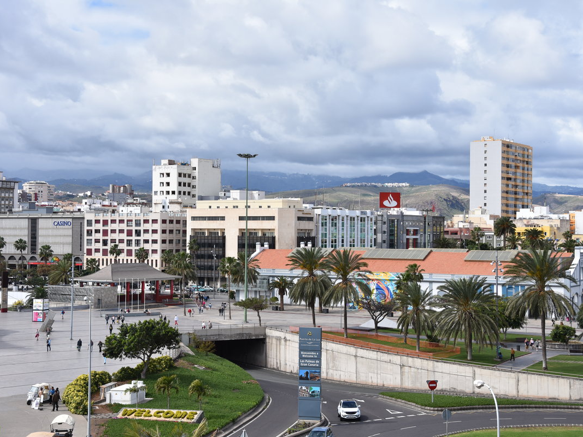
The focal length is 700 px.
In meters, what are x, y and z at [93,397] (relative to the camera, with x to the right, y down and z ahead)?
(-13.20, 11.95, 46.61)

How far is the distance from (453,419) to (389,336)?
27.9m

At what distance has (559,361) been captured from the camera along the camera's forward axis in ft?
205

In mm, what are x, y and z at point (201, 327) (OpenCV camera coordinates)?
(-10140, 12349, 78887)

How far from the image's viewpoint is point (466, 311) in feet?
202

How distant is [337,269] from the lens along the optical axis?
240 ft

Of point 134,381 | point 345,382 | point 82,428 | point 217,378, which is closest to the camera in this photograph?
point 82,428

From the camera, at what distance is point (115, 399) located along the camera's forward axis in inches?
1795

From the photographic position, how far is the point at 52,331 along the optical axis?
75591mm

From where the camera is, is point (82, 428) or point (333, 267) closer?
point (82, 428)

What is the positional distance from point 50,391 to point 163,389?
7318 mm

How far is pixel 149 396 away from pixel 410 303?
2850 centimetres

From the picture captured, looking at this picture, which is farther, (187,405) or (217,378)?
(217,378)

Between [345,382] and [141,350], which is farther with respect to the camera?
[345,382]

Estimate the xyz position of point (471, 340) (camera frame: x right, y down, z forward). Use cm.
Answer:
(1602, 1084, 6176)

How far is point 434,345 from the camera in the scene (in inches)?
2729

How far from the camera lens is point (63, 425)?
40.0 meters

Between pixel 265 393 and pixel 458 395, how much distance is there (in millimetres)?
16368

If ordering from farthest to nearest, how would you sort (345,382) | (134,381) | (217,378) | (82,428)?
(345,382) → (217,378) → (134,381) → (82,428)

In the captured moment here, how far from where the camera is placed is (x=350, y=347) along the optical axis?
68179 mm

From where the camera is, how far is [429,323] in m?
66.5

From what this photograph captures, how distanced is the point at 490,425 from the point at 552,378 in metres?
12.1

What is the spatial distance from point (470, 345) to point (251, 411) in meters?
23.5
